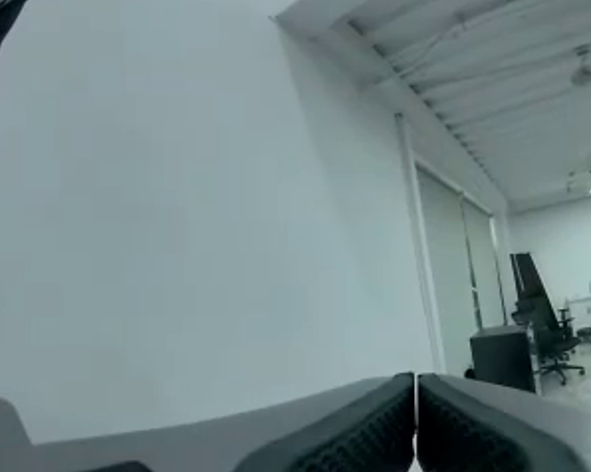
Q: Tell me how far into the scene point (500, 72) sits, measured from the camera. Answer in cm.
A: 167.1
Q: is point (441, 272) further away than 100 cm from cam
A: Yes.
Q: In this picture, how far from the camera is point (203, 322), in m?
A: 0.848
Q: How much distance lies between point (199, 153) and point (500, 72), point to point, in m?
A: 2.105
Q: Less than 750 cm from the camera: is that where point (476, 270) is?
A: Yes.
